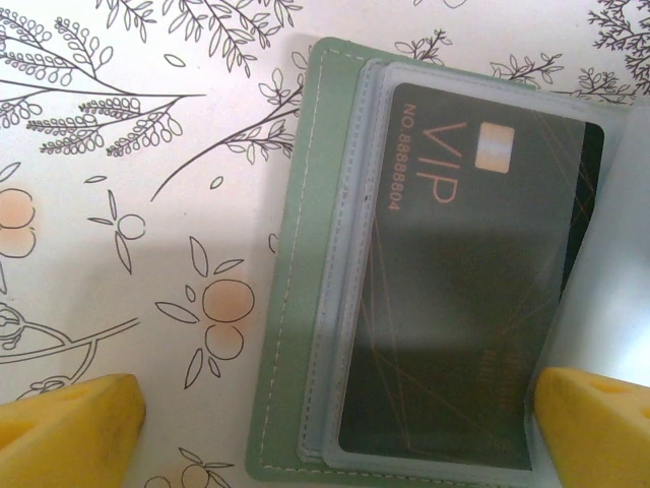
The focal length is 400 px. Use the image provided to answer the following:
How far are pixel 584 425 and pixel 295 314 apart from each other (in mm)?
62

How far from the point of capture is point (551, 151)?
9.5 centimetres

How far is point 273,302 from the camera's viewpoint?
9.1cm

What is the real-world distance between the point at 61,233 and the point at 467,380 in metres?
0.10

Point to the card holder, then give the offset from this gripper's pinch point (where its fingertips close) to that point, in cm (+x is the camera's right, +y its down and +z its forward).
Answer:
[289,306], offset (-1.1, -2.0, -0.3)

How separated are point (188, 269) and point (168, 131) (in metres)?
0.04

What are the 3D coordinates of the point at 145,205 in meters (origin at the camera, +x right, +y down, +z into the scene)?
(-0.046, -0.010, 0.099)

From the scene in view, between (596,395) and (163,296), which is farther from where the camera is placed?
(163,296)

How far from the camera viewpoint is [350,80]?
9.4 cm

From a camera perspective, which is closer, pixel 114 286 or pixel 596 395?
pixel 596 395

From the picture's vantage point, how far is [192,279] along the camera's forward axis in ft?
0.32

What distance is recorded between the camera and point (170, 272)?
9.8cm

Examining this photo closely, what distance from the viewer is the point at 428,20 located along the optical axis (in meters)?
0.11

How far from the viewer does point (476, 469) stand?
0.302ft

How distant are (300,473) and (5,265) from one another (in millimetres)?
87

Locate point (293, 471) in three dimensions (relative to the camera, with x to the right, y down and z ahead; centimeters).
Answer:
(-0.8, 5.2, 9.0)

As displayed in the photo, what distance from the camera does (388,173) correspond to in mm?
92
